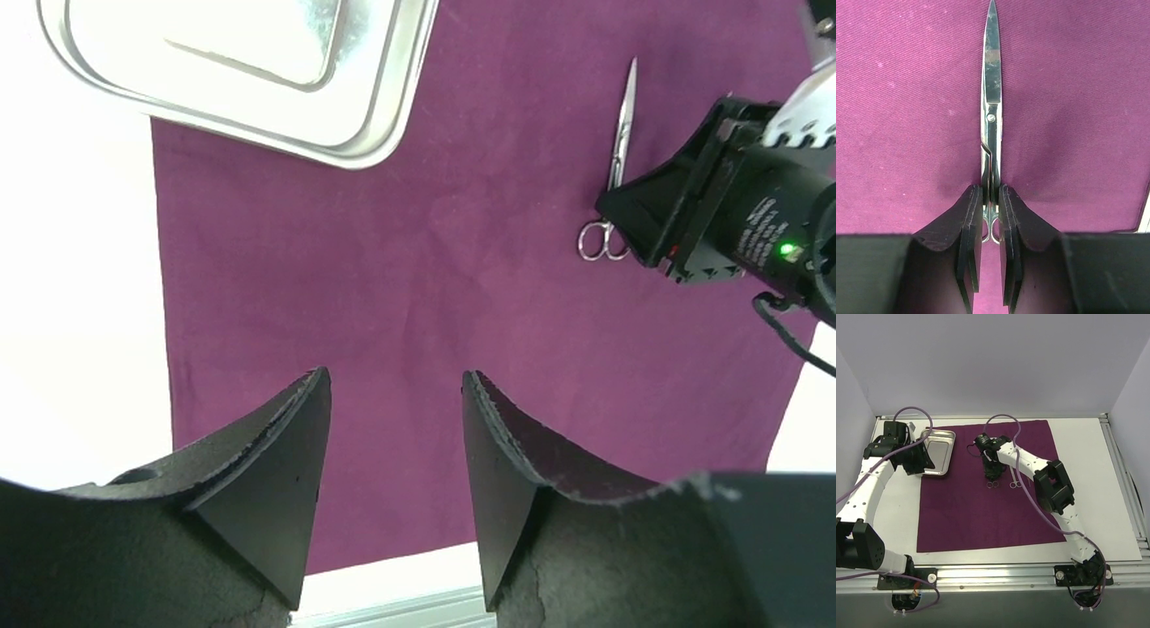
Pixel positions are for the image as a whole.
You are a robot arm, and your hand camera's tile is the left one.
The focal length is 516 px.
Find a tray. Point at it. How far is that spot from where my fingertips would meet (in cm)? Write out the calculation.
Where the fingertips would meet: at (398, 379), depth ≈ 14.9 cm
Tray: at (376, 135), depth ≈ 27.7 cm
Forward = object depth − fingertip depth = 27.7 − 14.9 = 12.8 cm
Right of the fingertips ≈ -1.6 cm
Down from the fingertips ≈ -11.7 cm
Distance = √(forward² + right² + down²) = √(12.8² + (-1.6)² + (-11.7)²) = 17.4 cm
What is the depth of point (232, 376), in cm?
30.8
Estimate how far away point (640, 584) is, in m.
0.041
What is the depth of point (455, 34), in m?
0.291
